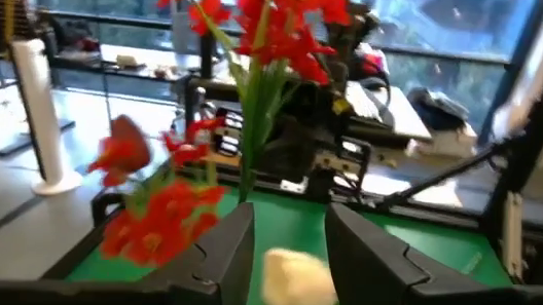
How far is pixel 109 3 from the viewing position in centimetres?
357.6

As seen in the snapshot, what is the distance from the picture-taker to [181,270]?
0.061 meters

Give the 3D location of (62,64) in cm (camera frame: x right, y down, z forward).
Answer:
(-139.7, -58.9, 217.0)

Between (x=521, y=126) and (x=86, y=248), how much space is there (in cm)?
81.2

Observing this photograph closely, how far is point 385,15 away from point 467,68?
997 mm

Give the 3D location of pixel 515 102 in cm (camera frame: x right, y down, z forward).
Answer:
(226.1, -46.5, 314.9)

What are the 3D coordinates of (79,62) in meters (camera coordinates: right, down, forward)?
(-1.269, -0.597, 2.157)

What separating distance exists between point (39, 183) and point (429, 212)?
2566mm

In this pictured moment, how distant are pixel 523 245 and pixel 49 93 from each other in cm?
247.4

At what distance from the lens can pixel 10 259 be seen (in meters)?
1.697

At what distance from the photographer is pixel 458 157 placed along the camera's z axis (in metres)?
3.273

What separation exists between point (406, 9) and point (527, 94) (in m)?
1.330

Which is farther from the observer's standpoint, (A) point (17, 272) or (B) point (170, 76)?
(B) point (170, 76)

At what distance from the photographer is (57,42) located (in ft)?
7.450

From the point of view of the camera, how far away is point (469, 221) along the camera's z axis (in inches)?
30.13

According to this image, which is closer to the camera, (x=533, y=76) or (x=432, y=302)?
(x=432, y=302)

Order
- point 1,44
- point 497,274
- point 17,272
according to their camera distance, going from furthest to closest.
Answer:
point 1,44 > point 17,272 > point 497,274

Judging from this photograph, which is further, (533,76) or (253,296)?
(533,76)

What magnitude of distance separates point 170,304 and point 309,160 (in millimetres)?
318

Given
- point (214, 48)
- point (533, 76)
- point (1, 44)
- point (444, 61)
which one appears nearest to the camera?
point (214, 48)

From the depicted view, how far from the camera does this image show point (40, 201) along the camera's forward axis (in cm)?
216.5

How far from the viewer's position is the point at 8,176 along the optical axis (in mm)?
2377

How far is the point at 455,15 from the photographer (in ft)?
10.768
